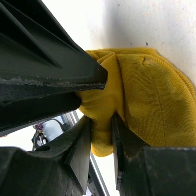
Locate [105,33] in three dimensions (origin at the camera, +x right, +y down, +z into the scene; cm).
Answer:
(0.6, -4.8, 12.9)

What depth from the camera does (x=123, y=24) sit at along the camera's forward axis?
0.361 feet

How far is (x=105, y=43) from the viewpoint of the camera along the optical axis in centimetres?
13.5

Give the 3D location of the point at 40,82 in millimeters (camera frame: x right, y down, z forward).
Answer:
(-22, -6, 67)

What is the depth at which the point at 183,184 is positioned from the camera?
0.096 feet

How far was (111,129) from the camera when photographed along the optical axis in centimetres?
13.8

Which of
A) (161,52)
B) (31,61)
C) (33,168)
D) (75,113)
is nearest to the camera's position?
(33,168)

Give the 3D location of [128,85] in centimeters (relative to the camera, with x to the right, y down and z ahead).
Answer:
(2.2, -0.9, 12.4)

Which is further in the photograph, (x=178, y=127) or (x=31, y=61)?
(x=178, y=127)

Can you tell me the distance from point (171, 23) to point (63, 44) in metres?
0.056

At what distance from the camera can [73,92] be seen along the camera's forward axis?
127 mm

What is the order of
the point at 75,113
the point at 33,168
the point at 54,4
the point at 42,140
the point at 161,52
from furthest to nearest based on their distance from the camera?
the point at 42,140
the point at 75,113
the point at 54,4
the point at 161,52
the point at 33,168

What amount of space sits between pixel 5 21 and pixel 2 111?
1.79 inches

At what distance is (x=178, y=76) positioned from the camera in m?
0.090

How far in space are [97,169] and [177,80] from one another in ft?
0.910

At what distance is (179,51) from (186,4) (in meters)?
0.022

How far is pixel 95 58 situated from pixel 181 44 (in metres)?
0.059

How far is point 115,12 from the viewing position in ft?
0.364

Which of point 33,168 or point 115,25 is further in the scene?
point 115,25

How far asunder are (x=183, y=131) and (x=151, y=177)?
0.080m

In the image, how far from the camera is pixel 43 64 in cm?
7.5

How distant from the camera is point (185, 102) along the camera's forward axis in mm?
92

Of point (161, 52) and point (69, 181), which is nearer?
point (69, 181)
